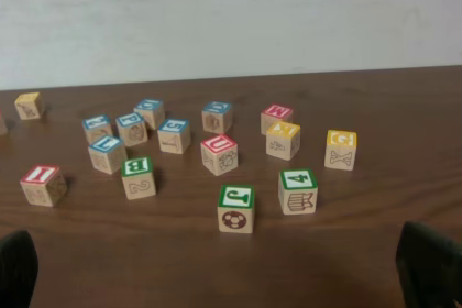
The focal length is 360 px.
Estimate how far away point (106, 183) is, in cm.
39.8
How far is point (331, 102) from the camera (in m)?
0.52
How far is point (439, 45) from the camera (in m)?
0.59
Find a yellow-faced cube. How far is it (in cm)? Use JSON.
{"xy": [340, 152], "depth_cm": 37.7}
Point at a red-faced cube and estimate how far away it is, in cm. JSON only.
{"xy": [44, 187], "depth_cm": 35.6}
